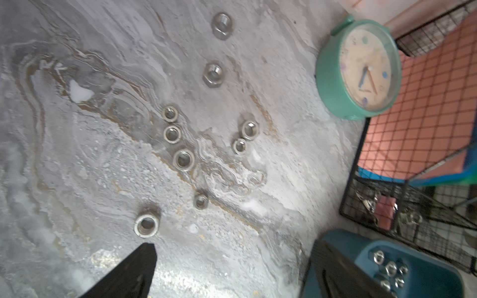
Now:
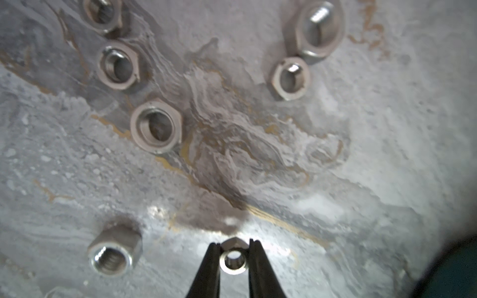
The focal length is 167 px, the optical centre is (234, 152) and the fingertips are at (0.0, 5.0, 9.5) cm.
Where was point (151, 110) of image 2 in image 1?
[182, 152]
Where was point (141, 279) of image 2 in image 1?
[154, 245]
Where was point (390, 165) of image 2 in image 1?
[286, 188]
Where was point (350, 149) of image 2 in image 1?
[267, 178]
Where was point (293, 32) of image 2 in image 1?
[241, 130]
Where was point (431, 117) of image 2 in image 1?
[300, 167]
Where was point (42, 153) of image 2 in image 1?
[122, 167]
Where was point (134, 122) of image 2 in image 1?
[175, 157]
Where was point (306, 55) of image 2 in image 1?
[246, 138]
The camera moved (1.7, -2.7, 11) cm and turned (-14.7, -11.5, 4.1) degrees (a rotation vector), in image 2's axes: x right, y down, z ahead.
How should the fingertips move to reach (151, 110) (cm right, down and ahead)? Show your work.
In image 1: (182, 152)
Lens distortion: small
With the camera's turn undone = (182, 152) rotated by (14.7, 11.5, -4.1) degrees = (215, 112)
Disparity in x = 215 - 151 = 64 px
Pixels from centre = 215 - 234 = -19 px
Depth = (focal length * move right - pixels from centre * move ahead) / disparity = (167 * 1.7 - (-19) * 11) / 64 = (283.9 - (-209)) / 64 = 492.9 / 64 = 7.7 cm
Right of the camera = (x - centre x) * depth / focal length = (151 - 234) * 7.7 / 167 = -3.8 cm
Down from the camera = (y - centre y) * depth / focal length = (110 - 152) * 7.7 / 167 = -1.9 cm
Offset = (right, down, depth) - fingertips = (-3.8, -1.9, 7.7) - (0.0, 5.0, 9.5) = (-3.8, -6.9, -1.8) cm
Between the fingers? no
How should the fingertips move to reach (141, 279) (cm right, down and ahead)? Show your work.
In image 1: (154, 245)
Lens distortion: small
With the camera's turn undone = (154, 245) rotated by (14.7, 11.5, -4.1) degrees = (202, 194)
Disparity in y = 194 - 279 = -85 px
Pixels from centre = 194 - 152 = 42 px
Depth = (focal length * move down - pixels from centre * move ahead) / disparity = (167 * (-2.7) - 42 * 11) / (-85) = (-450.9 - 462) / (-85) = -912.9 / (-85) = 10.7 cm
Right of the camera: about -5.9 cm
Down from the camera: about 7.6 cm
Offset = (right, down, depth) - fingertips = (-5.9, 7.6, 10.7) - (0.0, 5.0, 9.5) = (-5.9, 2.6, 1.2) cm
Between the fingers? no
